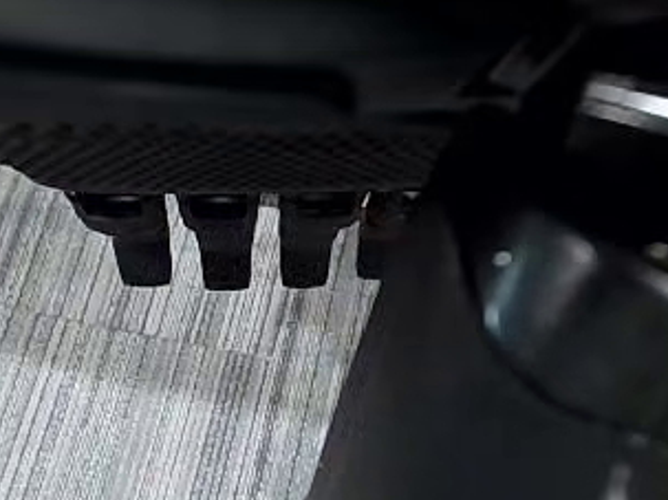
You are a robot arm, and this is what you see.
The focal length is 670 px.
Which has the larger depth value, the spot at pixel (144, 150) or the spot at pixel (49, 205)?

The spot at pixel (49, 205) lies farther out.

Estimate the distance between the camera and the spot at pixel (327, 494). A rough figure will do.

Depth: 7 centimetres.

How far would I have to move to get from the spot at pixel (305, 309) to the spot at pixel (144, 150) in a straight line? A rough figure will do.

Looks like 60 centimetres.

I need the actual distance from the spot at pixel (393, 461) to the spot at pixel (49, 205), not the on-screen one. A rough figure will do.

I'd say 75 centimetres.

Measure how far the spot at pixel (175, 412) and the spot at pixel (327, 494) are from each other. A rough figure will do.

About 59 centimetres.

